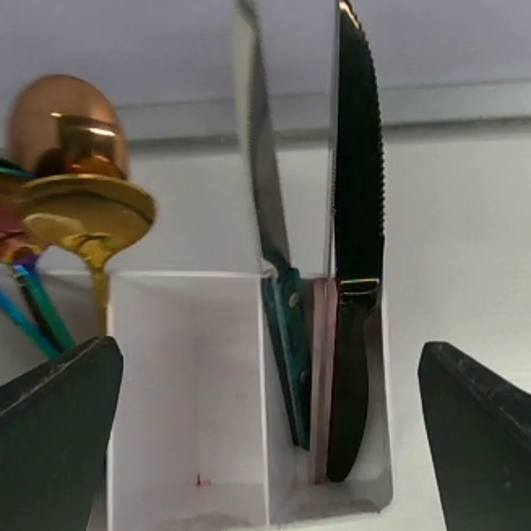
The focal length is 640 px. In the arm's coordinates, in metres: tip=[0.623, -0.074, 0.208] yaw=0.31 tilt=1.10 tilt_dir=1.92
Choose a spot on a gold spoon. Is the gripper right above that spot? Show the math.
Gold spoon: at (80, 205)
Going straight down, the gripper lands at: (299, 380)
Gap right in the picture ≈ -0.052 m
Gap up in the picture ≈ 0.040 m
Picture right, in the arm's axes = (cos(yaw), sin(yaw)) = (cos(0.31), sin(0.31)) = (0.952, 0.305)
Picture up, in the arm's axes = (-sin(yaw), cos(yaw)) = (-0.305, 0.952)
Move = gap right * picture right + gap up * picture up = -0.052 * (0.952, 0.305) + 0.040 * (-0.305, 0.952) = (-0.062, 0.022) m
New position = tip + move = (0.623, -0.074) + (-0.062, 0.022) = (0.561, -0.052) m
Distance to move = sqrt((-0.062)^2 + 0.022^2) = 0.066 m
Lined up (within 0.02 m)? 0.066 >= 0.02, so no
